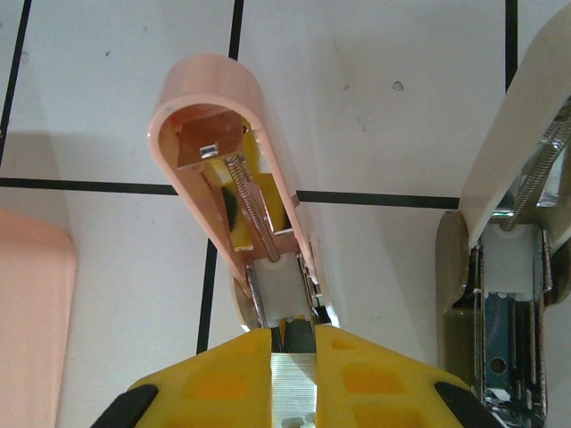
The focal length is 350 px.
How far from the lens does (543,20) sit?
0.393 ft

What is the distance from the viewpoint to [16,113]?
15.0 centimetres

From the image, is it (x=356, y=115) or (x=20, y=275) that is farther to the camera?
(x=356, y=115)

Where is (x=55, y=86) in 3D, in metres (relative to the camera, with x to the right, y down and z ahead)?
(-0.098, -0.056, 0.149)

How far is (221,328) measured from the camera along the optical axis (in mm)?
123

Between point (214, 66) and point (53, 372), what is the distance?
4.84 inches

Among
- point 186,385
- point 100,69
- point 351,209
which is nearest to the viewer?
point 186,385

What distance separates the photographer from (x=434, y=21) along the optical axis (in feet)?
0.414

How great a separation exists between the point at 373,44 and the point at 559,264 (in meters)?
0.093

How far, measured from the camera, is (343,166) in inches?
4.88

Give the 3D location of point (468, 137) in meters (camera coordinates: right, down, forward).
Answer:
(0.062, -0.027, 0.118)

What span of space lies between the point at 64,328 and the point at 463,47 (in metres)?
0.176

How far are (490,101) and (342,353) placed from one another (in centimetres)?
10.0

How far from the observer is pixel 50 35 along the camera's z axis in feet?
0.503

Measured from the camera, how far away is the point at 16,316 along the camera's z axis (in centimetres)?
10.3

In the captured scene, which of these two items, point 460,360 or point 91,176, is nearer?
point 460,360

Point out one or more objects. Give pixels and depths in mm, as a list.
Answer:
- metal channel (283,287): 98 mm
- stapler (224,99): 58 mm

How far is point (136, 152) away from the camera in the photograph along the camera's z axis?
0.138m
